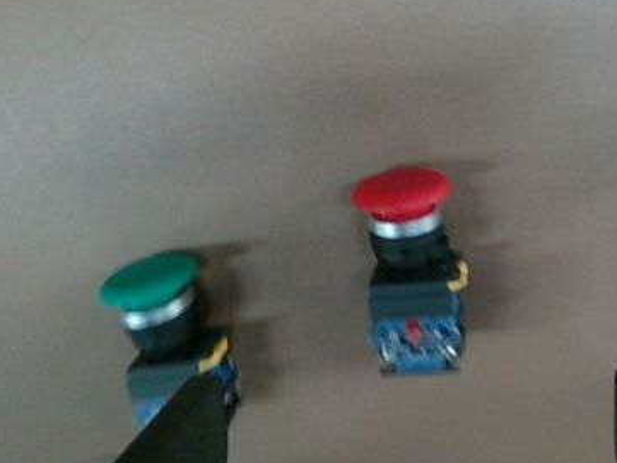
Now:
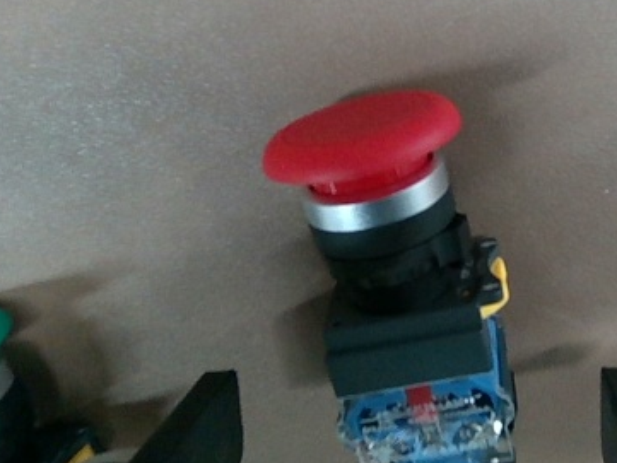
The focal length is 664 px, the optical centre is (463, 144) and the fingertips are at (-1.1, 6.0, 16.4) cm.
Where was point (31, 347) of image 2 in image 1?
[202, 280]
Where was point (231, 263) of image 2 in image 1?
[320, 247]
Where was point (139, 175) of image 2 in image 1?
[277, 194]
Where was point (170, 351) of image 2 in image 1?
[279, 292]
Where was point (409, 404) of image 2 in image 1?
[406, 329]
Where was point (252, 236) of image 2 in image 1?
[334, 232]
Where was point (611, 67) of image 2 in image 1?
[535, 165]
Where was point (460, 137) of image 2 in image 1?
[451, 196]
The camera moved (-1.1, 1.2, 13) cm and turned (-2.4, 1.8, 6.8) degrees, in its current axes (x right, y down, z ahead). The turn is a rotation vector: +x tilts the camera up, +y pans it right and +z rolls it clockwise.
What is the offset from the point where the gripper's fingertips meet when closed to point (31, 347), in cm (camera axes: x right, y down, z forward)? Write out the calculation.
Same point in image 1: (202, 280)
Lens distortion: small
Corrected for the turn = (202, 280) rotated by (2.4, -1.8, -6.8) degrees = (197, 284)
Parallax in x = 197 - 31 = 166 px
Pixels from centre = 197 - 463 = -266 px
Depth = (focal length * move right - pixels from centre * move ahead) / parallax = (664 * (-1.1) - (-266) * 13) / 166 = (-730.4 - (-3458)) / 166 = 2727.6 / 166 = 16.4 cm
Right of the camera ~ -10.8 cm
Down from the camera ~ 5.1 cm
Offset = (right, down, depth) - fingertips = (-10.8, 5.1, 16.4) - (-1.1, 6.0, 16.4) = (-9.7, -0.9, 0.0) cm
Would closing now pinch that exact spot? no
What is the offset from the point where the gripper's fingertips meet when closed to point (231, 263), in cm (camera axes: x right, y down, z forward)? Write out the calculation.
Same point in image 1: (320, 247)
Lens distortion: small
Corrected for the turn = (320, 247) rotated by (2.4, -1.8, -6.8) degrees = (311, 237)
Parallax in x = 311 - 231 = 80 px
Pixels from centre = 311 - 463 = -152 px
Depth = (focal length * move right - pixels from centre * move ahead) / parallax = (664 * (-1.1) - (-152) * 13) / 80 = (-730.4 - (-1976)) / 80 = 1245.6 / 80 = 15.6 cm
Right of the camera = (x - centre x) * depth / focal length = (231 - 463) * 15.6 / 664 = -5.5 cm
Down from the camera = (y - centre y) * depth / focal length = (263 - 144) * 15.6 / 664 = 2.8 cm
Offset = (right, down, depth) - fingertips = (-5.5, 2.8, 15.6) - (-1.1, 6.0, 16.4) = (-4.4, -3.2, -0.8) cm
Would closing now pinch that exact spot? no
